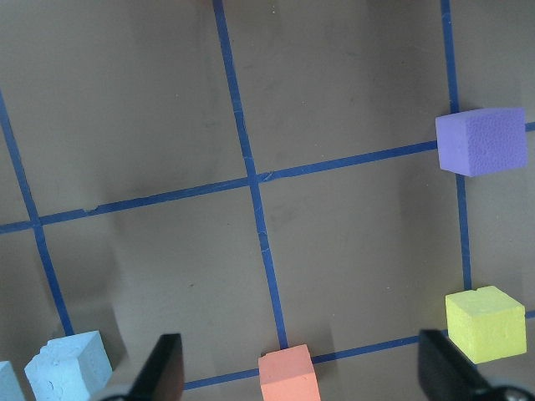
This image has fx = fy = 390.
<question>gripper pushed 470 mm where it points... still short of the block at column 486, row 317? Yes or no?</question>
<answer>no</answer>
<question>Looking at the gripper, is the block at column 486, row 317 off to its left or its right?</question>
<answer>right</answer>
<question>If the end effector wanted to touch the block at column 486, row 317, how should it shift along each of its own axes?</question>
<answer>224 mm right, then 99 mm down, then 254 mm forward</answer>
